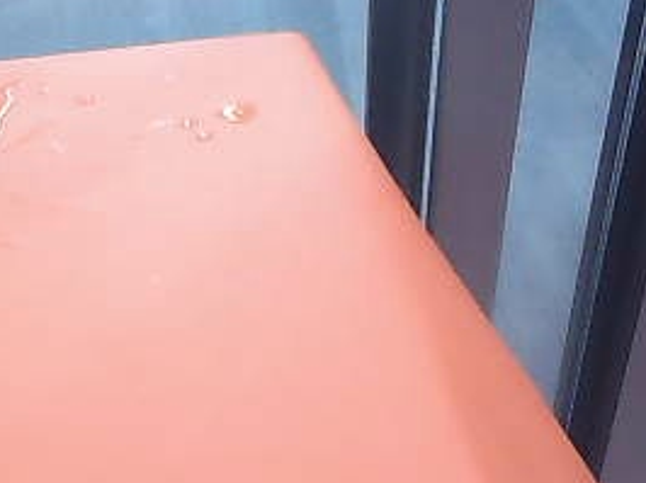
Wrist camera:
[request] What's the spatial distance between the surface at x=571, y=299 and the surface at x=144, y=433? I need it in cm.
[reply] Approximately 36.6 centimetres
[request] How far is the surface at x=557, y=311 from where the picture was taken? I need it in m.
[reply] Approximately 0.632 metres
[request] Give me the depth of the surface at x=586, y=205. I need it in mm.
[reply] Approximately 584 millimetres
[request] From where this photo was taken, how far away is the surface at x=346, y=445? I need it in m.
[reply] Approximately 0.310 metres
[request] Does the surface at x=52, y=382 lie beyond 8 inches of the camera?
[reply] Yes
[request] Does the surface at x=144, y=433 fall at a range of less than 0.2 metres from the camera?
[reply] No
